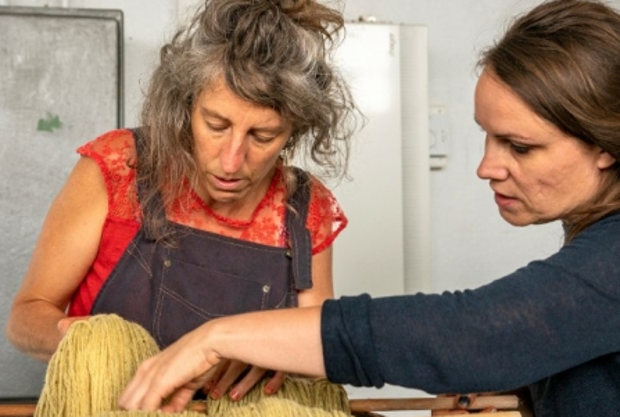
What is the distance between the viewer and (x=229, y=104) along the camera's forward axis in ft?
4.51

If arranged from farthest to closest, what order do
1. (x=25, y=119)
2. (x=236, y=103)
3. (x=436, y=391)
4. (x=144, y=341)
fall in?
(x=25, y=119)
(x=236, y=103)
(x=144, y=341)
(x=436, y=391)

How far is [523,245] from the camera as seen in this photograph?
2.62 m

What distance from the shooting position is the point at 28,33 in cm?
215

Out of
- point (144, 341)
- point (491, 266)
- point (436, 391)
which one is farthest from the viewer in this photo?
point (491, 266)

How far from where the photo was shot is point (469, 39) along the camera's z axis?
2562 millimetres

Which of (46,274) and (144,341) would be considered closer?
(144,341)

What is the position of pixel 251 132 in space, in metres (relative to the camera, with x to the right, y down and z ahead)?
(-0.09, -0.11, 1.41)

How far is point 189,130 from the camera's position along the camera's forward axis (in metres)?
1.47

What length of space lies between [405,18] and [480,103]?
4.73 feet

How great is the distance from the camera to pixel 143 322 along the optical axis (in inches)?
58.5

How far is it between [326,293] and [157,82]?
17.5 inches

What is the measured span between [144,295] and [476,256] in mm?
1309

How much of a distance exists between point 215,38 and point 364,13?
1.16 m

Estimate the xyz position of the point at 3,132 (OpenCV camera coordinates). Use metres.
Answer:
(-0.69, -0.17, 2.15)

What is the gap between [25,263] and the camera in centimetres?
218

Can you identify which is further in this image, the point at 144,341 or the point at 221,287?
the point at 221,287

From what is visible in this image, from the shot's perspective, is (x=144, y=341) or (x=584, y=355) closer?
(x=584, y=355)

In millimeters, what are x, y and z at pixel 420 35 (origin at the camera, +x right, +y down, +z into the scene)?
(281, -439, 2415)

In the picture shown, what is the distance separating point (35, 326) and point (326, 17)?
0.63 metres

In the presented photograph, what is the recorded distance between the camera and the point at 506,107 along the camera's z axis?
109cm

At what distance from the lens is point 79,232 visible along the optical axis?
1.46m

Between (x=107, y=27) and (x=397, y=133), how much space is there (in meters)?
0.75
